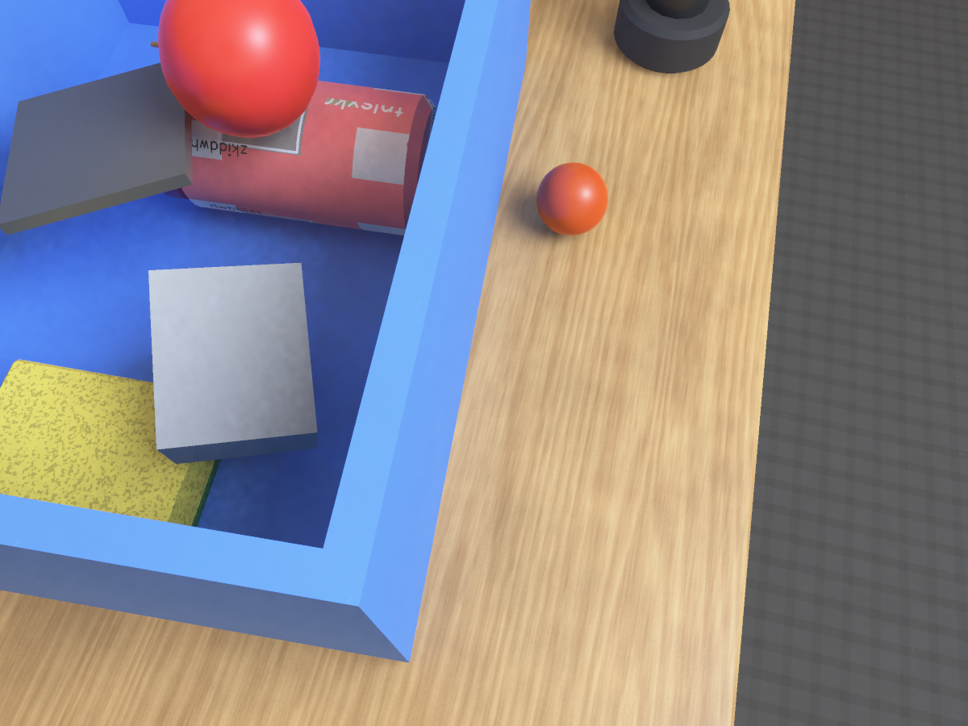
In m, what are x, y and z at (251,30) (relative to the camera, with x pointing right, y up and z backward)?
(-0.101, 0.145, -0.321)

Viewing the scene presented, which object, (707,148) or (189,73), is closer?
(189,73)

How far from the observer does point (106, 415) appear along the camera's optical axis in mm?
357

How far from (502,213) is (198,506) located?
0.805 feet

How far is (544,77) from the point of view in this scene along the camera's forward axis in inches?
20.37

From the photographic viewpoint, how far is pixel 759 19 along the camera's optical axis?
1.793 ft

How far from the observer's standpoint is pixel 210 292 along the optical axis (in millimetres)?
323

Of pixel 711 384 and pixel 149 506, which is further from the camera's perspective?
pixel 711 384

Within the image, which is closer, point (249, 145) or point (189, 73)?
point (189, 73)

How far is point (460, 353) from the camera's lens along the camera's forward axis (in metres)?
0.36

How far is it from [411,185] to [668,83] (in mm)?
230

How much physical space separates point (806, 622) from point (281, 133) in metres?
1.16

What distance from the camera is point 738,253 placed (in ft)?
1.48

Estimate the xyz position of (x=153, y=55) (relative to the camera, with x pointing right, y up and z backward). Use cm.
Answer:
(-23.1, 21.6, -51.8)

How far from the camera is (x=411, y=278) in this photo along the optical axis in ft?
0.79

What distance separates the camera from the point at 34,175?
0.36 m

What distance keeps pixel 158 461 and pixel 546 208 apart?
24.8 cm

